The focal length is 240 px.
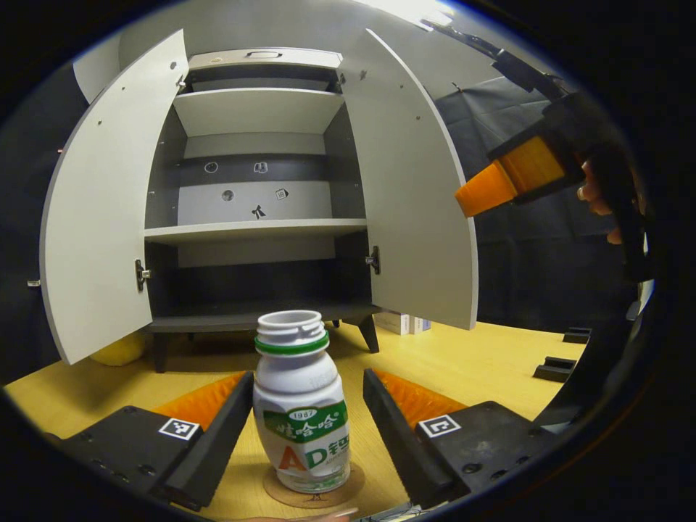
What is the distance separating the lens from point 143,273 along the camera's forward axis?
0.30 metres

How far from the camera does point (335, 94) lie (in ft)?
1.68

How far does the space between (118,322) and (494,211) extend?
4.315 ft

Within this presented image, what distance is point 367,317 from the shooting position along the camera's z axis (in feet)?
1.68

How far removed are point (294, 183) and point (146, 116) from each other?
52.0 centimetres

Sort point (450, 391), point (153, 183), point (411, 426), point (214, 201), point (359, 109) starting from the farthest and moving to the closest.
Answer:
point (214, 201) → point (359, 109) → point (153, 183) → point (450, 391) → point (411, 426)

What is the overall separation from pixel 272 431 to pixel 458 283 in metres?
0.28

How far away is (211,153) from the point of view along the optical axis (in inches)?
23.61

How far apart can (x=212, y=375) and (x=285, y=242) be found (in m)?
0.47

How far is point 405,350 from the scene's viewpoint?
517 millimetres

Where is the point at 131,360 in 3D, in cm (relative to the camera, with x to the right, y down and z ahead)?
(-50.4, 28.0, 32.1)

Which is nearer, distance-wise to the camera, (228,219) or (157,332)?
(157,332)

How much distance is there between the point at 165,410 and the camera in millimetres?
62

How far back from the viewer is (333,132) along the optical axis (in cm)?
65.3

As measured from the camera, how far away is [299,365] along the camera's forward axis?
0.11m

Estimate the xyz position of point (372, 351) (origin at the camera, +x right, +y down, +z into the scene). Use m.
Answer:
(0.065, 0.245, 0.517)

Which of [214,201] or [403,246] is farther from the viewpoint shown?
[214,201]

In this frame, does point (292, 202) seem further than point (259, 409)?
Yes

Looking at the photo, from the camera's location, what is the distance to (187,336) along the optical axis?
0.57m

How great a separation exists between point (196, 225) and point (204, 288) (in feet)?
1.04

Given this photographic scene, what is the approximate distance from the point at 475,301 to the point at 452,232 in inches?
4.25

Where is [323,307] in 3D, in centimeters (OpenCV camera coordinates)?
(-5.4, 12.1, 52.6)

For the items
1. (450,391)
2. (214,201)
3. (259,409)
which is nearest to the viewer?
(259,409)
